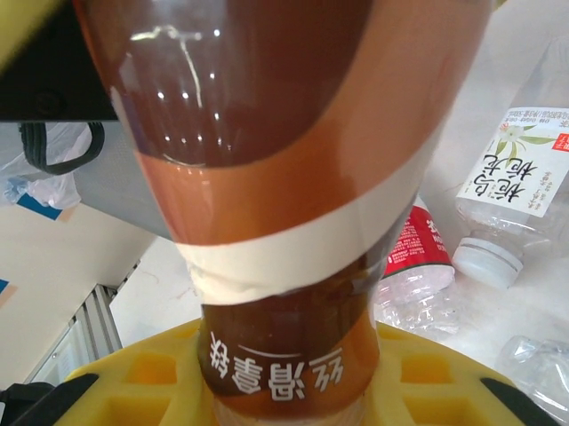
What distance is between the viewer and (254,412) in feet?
0.189

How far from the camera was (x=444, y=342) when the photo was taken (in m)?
0.256

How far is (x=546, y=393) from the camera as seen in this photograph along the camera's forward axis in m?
0.174

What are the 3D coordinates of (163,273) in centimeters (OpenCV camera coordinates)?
(-18.2, 9.3, 53.0)

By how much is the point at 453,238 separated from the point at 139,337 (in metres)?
0.429

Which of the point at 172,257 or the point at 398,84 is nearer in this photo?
the point at 398,84

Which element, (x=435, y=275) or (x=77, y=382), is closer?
(x=77, y=382)

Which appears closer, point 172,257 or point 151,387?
point 151,387

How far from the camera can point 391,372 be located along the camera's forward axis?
0.064 metres

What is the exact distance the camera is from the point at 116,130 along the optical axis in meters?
0.351

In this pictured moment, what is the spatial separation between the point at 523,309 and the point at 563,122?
12.8cm

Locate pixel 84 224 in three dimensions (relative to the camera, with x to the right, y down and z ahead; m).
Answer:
(-0.340, 0.019, 0.593)

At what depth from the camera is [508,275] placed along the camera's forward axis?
0.746ft

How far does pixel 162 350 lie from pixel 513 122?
0.280m

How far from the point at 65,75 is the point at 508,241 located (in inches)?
10.09

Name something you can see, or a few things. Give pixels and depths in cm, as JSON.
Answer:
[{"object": "brown-labelled plastic bottle", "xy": [284, 177], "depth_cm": 3.9}, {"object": "white-labelled bottle", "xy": [520, 177], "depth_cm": 23.0}, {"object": "red-labelled bottle", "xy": [413, 257], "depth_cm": 24.3}]

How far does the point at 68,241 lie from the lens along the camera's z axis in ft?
1.938

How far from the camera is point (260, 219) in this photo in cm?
4.2
